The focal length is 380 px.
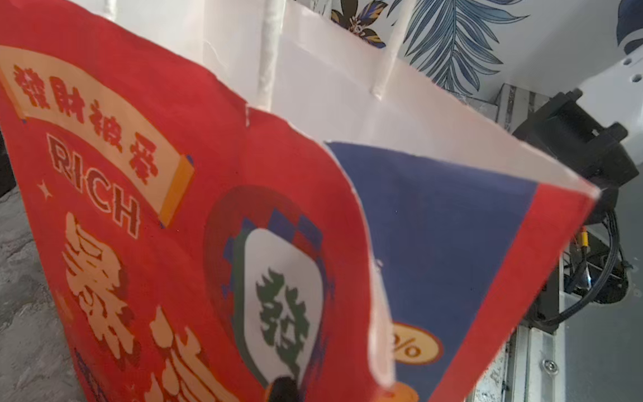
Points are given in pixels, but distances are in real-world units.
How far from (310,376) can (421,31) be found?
64.8 cm

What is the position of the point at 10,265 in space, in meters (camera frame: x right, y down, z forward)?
(-0.300, 0.058, 0.347)

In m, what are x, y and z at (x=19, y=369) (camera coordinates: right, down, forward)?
(-0.244, 0.127, 0.294)

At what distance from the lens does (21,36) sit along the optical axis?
117mm

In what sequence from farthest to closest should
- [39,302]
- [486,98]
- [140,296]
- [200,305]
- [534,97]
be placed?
[486,98], [534,97], [39,302], [140,296], [200,305]

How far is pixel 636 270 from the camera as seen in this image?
41.6 centimetres

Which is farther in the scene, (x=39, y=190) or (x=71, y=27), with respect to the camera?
(x=39, y=190)

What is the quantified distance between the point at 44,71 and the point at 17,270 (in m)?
0.317

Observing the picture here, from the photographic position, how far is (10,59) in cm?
12.6

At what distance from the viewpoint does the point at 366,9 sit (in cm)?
65.1

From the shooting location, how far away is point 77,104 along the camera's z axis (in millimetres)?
117

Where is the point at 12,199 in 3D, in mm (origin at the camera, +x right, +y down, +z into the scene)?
(-340, -1, 393)

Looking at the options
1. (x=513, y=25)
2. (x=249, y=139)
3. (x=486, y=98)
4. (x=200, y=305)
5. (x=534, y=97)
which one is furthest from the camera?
(x=486, y=98)

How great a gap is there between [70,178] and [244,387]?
9.8 centimetres

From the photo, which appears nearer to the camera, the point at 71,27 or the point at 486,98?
the point at 71,27

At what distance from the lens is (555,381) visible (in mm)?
336

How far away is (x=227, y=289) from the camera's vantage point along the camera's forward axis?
0.108 m

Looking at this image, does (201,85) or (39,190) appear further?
(39,190)

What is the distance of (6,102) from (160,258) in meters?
0.091

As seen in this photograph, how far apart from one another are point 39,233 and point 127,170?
10.2 cm

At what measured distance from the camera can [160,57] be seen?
0.301 feet

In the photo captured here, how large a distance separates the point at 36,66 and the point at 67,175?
0.039 metres

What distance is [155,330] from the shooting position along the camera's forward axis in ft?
0.465
